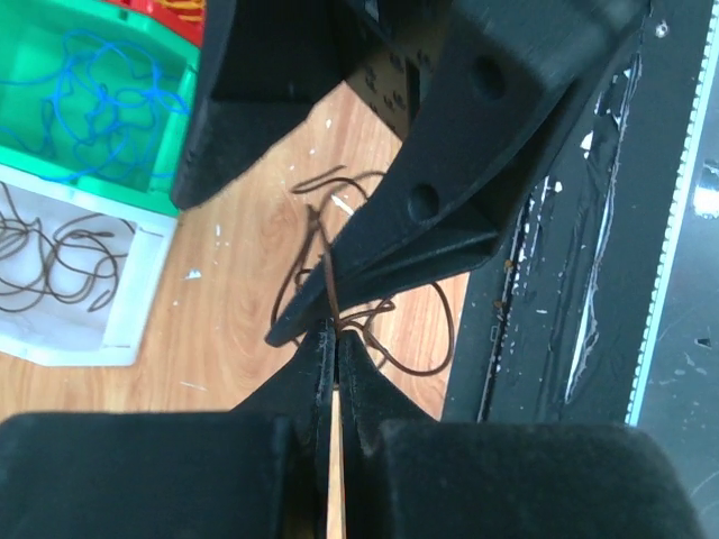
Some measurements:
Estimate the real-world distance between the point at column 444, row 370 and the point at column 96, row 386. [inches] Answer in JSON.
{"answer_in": 11.6}
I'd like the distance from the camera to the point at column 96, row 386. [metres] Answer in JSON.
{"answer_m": 0.397}
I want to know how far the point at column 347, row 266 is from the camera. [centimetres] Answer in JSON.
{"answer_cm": 12.8}
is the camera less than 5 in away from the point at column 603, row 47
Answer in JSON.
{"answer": true}
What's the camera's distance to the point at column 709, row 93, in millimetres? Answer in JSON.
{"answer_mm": 411}
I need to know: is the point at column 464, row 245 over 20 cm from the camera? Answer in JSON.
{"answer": false}
